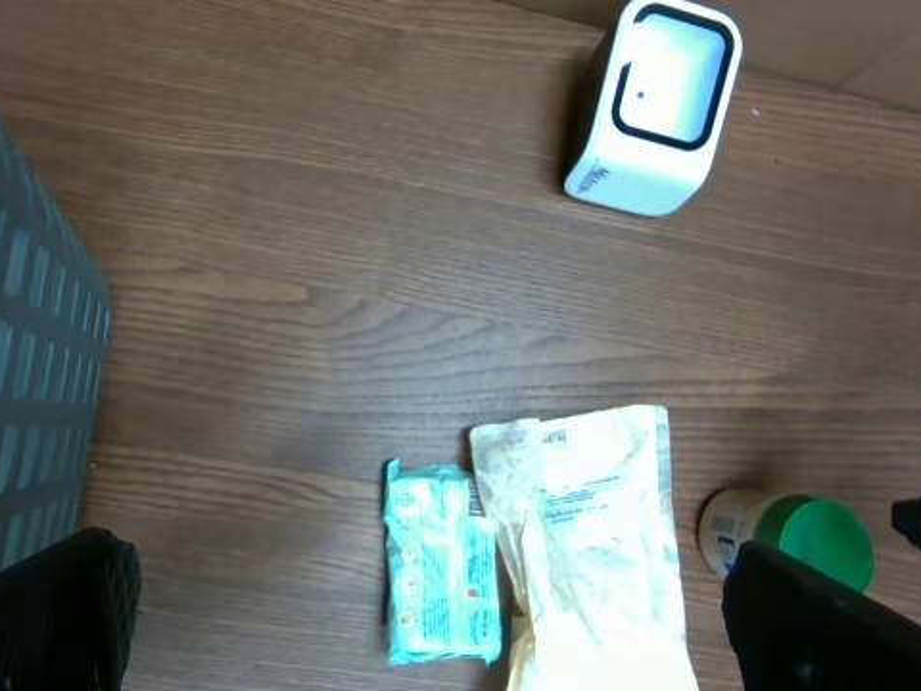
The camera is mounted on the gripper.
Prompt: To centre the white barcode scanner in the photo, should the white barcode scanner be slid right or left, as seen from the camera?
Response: left

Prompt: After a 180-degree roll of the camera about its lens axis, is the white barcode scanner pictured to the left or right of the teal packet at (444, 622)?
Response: left

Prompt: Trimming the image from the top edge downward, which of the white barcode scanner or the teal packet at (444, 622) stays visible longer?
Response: the teal packet

